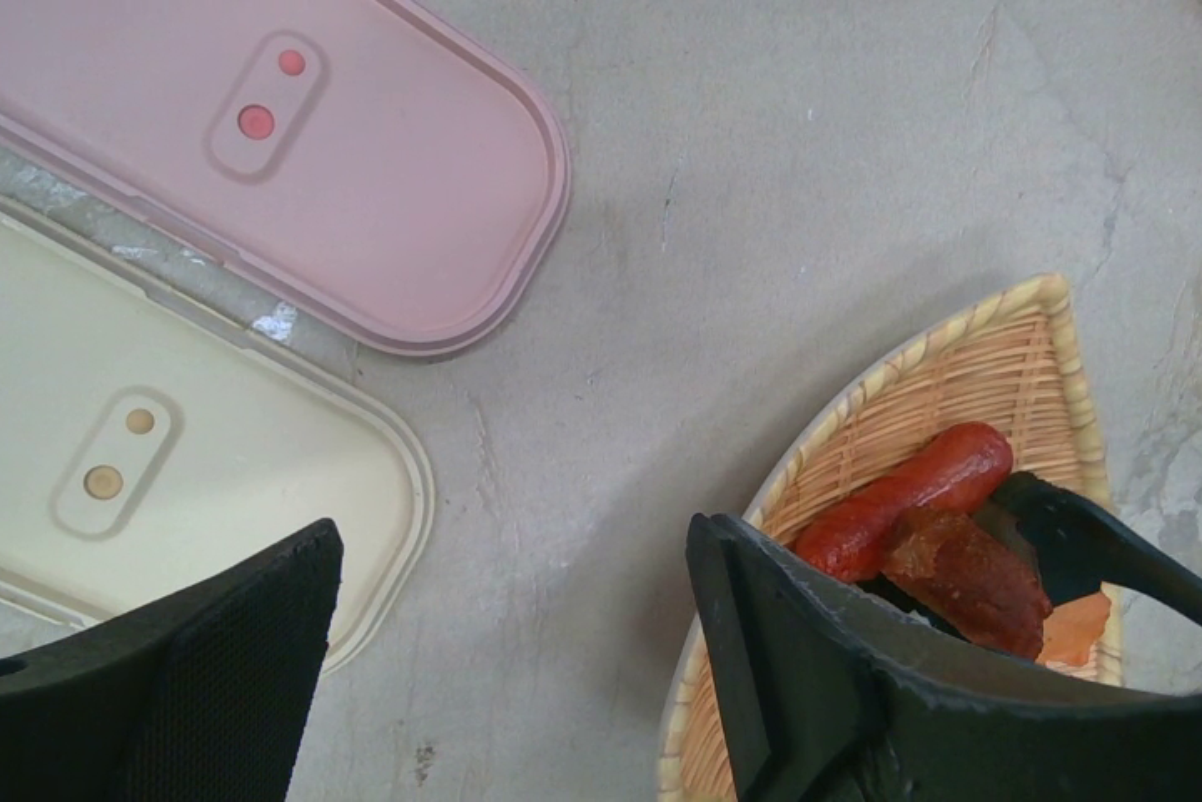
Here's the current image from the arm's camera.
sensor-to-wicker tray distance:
266 millimetres
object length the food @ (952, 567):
58 millimetres
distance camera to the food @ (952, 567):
235 millimetres
